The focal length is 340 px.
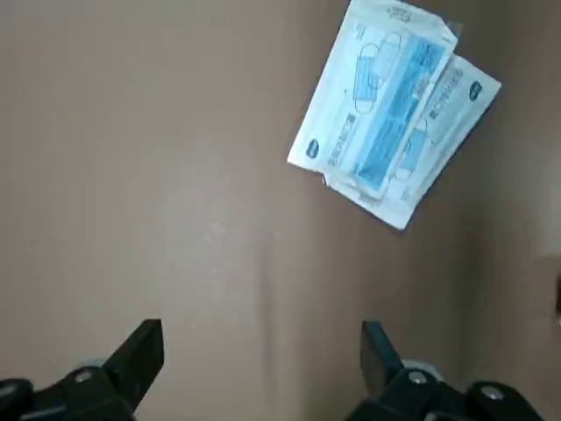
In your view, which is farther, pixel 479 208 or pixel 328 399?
pixel 328 399

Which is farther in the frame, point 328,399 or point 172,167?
point 328,399

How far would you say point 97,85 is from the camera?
471mm

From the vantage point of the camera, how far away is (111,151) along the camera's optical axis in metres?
0.49

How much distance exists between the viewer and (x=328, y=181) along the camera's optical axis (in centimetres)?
50.6

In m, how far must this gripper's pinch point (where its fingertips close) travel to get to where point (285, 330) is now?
0.43

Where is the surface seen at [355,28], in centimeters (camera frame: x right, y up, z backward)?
(9.9, 25.1, -45.4)

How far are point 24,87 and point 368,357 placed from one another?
22.43 inches

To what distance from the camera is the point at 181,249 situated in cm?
53.0

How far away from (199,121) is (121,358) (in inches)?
16.62

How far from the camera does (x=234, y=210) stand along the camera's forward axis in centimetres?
51.7

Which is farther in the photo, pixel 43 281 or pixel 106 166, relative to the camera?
pixel 43 281

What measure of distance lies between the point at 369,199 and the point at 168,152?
0.30 m

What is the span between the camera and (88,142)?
0.49 meters

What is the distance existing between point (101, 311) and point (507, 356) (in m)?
0.69

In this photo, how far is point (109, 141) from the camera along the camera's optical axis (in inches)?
19.28

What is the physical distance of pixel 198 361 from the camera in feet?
1.90

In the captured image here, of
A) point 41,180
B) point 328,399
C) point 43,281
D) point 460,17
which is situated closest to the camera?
point 460,17

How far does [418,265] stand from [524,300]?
19.6cm

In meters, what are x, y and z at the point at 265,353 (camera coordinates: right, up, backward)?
(-0.029, -0.234, -0.577)

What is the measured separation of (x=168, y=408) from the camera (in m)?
0.60

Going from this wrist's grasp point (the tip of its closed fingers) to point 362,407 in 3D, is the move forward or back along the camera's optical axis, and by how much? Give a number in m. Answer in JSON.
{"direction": "back", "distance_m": 0.079}

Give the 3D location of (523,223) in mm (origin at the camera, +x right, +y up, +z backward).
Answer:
(378, -12, -527)

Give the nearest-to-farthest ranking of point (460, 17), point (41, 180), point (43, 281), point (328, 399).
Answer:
point (460, 17)
point (41, 180)
point (43, 281)
point (328, 399)

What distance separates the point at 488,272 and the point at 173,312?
20.39 inches

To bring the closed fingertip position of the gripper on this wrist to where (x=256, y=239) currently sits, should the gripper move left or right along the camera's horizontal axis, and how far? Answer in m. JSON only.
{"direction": "left", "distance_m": 0.032}

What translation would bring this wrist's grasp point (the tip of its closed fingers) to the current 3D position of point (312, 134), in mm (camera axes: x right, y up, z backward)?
(51, 165, -326)
